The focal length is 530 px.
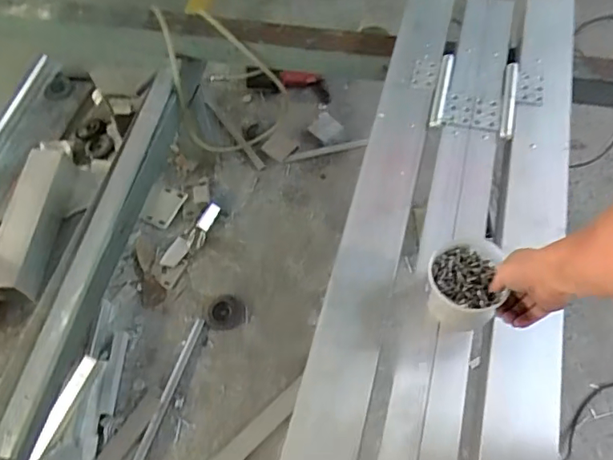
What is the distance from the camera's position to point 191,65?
1.399 metres

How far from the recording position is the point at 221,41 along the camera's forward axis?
4.217 ft

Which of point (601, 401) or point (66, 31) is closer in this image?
point (601, 401)

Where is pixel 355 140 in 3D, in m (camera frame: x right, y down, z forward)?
(0.162, -0.295, 1.749)

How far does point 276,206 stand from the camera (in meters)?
1.634

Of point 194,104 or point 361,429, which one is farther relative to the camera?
point 194,104

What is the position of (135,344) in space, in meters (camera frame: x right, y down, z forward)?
(-0.453, 0.304, 1.445)

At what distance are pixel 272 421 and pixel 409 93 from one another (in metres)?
0.815

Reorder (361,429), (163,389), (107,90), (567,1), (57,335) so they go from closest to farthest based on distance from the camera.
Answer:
(361,429), (57,335), (567,1), (163,389), (107,90)

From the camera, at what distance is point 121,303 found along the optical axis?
1.463 meters

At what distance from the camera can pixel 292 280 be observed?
1498 millimetres

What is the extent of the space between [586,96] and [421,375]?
0.798 m

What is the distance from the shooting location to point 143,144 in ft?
4.169

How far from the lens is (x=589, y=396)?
1253 mm

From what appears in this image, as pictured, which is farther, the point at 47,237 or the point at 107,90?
the point at 107,90

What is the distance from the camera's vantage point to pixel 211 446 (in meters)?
1.272

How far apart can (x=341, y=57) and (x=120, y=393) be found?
0.997 metres

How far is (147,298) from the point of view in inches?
58.12

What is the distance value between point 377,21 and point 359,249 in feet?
5.652

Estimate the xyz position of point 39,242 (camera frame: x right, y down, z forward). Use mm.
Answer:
(-765, 36, 1578)

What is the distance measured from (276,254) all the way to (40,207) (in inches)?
28.23

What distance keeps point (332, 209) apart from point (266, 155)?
0.281m

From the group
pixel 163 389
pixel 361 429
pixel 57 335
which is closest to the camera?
pixel 361 429
